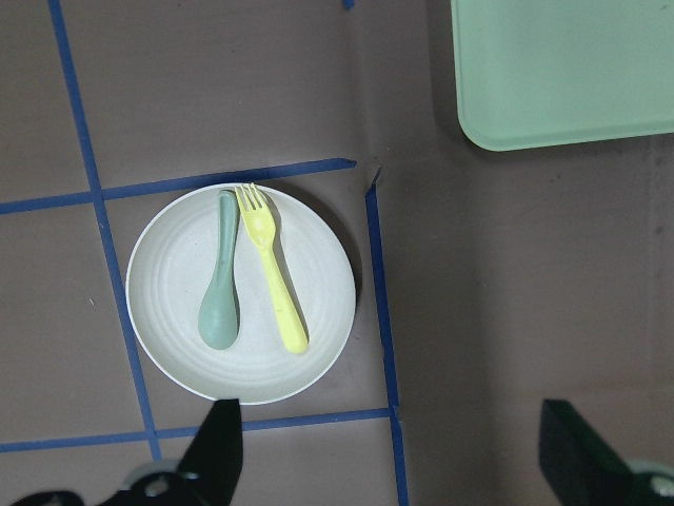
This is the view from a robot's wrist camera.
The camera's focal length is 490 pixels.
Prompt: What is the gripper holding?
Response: Nothing, it's empty.

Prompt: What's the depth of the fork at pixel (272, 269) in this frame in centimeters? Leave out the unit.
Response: 43.0

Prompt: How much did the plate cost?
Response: Can't tell from the photo.

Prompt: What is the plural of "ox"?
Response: Oxen.

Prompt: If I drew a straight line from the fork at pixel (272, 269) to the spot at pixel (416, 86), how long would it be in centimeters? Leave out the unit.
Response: 19.6

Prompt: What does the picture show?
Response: A gripper is above a brown surface marked with blue tape, with a white plate holding two utensils and a pale green tray nearby.

